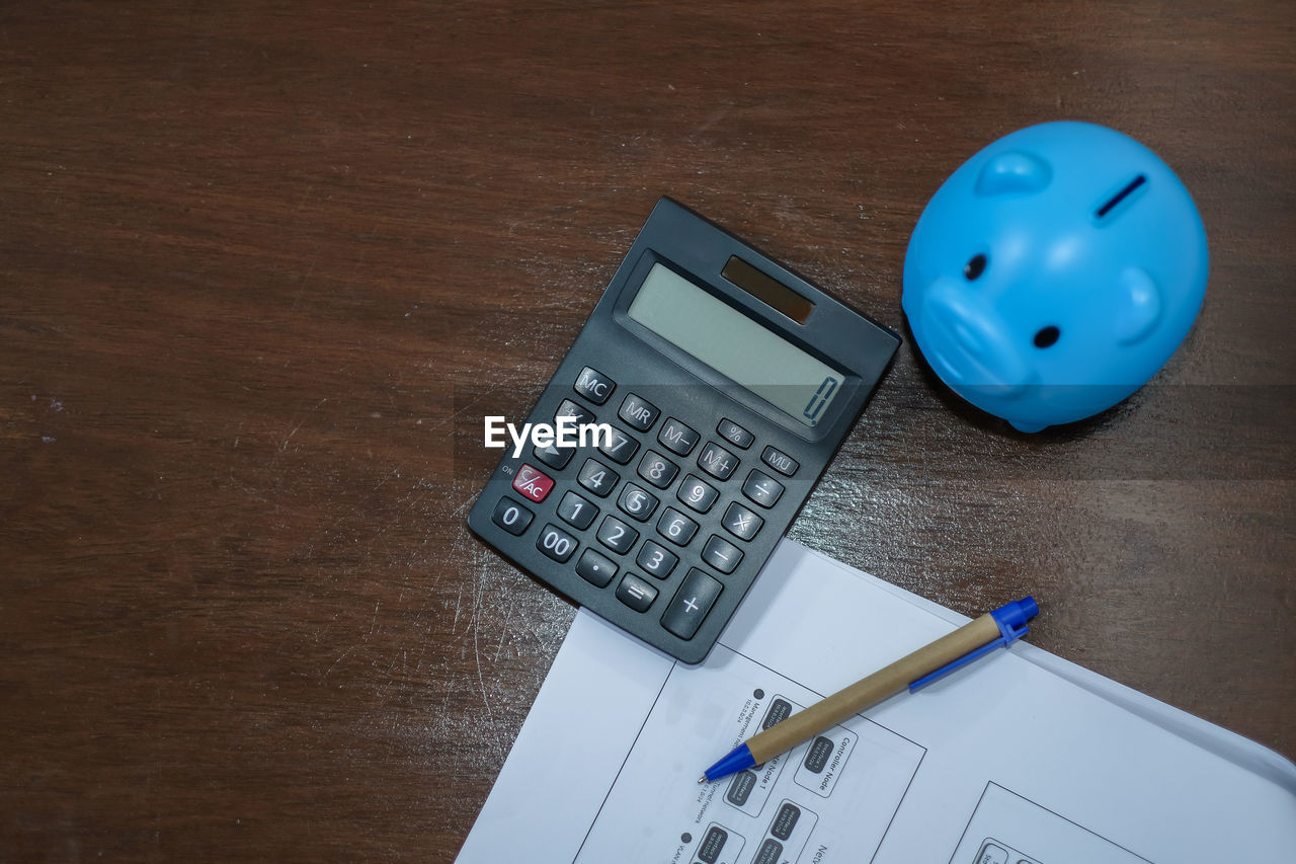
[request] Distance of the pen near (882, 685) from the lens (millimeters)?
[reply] That's 443 mm.
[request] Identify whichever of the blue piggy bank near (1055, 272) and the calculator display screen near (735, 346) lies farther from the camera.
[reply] Farther: the calculator display screen
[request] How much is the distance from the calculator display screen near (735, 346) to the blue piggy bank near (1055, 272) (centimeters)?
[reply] They're about 12.2 cm apart.
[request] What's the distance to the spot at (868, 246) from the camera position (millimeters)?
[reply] 470 mm, roughly.
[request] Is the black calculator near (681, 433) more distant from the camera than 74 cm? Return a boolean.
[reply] False
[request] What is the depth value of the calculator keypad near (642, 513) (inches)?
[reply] I'd say 18.0 in.
